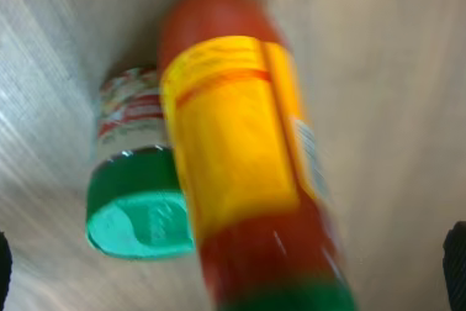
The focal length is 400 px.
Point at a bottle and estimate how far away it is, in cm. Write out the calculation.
Location: (242, 140)
Endpoints: (181, 181), (315, 148)
Apparent size = sqrt((315 - 181)^2 + (181 - 148)^2) = 138 px
Real size: about 5.0 cm
Depth = focal length * real size / apparent size = 400 * 5.0 / 138 = 14.5 cm
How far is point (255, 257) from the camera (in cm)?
11.4
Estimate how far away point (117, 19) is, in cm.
20.4
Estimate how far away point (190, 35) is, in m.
0.17
